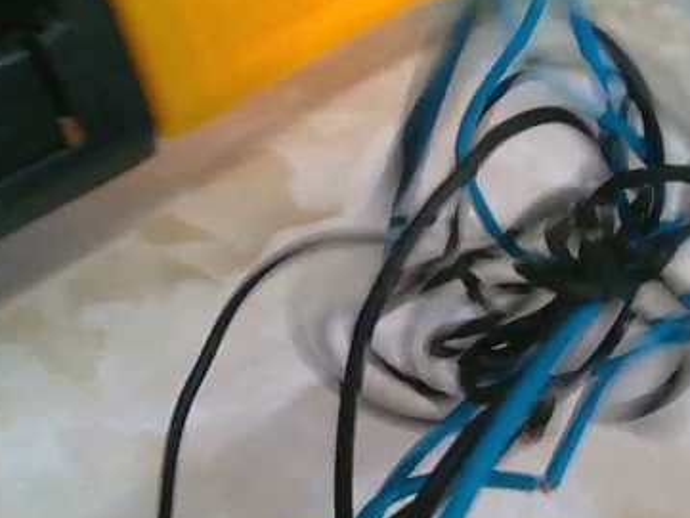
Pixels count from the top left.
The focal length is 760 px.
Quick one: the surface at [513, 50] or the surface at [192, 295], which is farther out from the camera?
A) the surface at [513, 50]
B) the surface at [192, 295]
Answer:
A)
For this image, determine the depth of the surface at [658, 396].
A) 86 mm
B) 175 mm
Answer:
B)
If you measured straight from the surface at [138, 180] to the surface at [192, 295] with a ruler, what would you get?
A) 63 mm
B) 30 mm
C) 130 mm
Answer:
B)
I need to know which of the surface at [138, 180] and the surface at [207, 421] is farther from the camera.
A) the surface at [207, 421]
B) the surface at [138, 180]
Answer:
B)
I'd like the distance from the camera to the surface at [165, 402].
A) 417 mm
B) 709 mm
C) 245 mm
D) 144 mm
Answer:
D)
